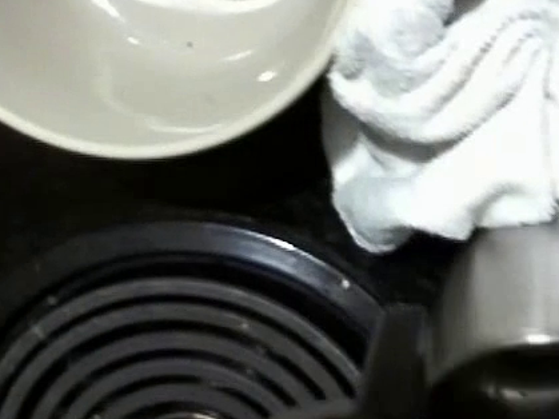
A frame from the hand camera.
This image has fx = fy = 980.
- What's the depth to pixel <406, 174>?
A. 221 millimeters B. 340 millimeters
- B.
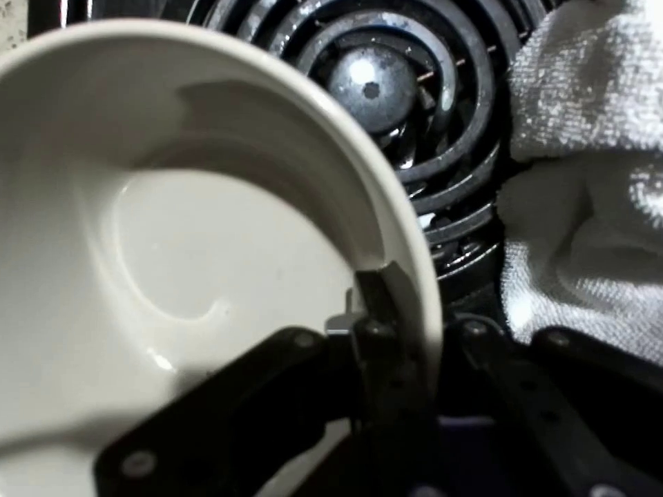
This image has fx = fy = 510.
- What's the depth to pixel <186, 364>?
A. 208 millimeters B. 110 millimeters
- A.
